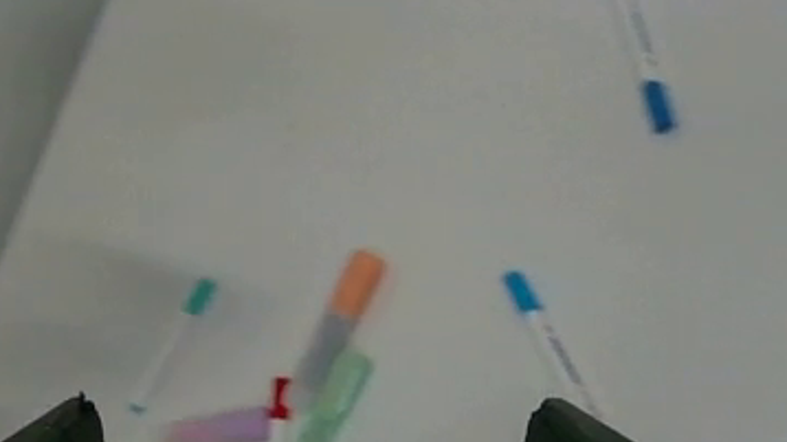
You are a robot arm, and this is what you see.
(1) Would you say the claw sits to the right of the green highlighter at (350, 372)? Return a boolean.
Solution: false
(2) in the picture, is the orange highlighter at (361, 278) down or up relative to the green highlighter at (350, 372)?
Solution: up
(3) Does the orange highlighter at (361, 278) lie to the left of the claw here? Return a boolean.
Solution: false
